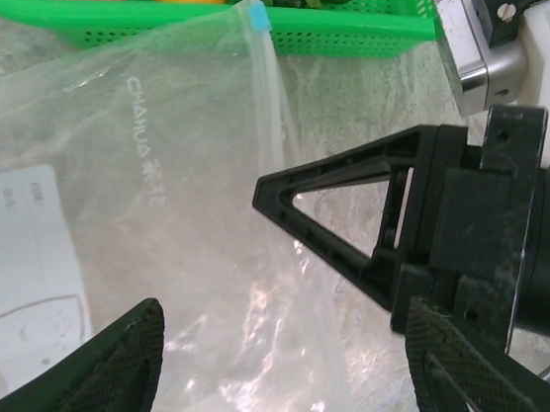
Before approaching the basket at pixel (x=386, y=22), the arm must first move 7 centimetres right and 5 centimetres up.
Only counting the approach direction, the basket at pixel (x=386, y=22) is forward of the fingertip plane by 20 centimetres.
